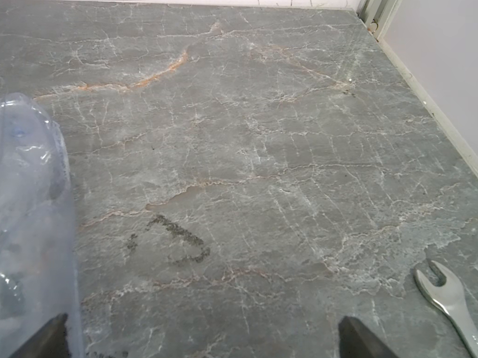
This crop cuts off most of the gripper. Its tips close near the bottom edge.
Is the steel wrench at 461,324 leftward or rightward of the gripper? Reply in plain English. For alignment with the steel wrench at 461,324, the direction of travel is right.
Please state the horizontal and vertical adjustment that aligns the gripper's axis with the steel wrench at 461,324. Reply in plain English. To center the steel wrench at 461,324 on the tool axis, the gripper moves 13.5 cm to the right and 6.1 cm down.
